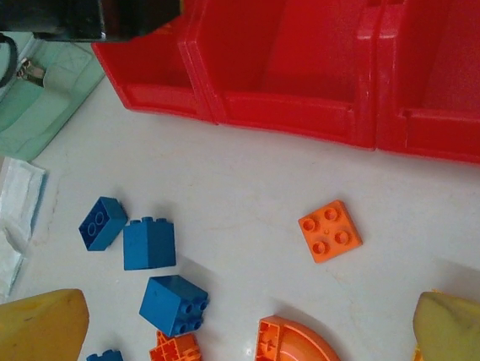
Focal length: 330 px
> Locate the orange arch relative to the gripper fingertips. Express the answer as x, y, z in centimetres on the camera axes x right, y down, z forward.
[3.4, 7.2, 11.2]
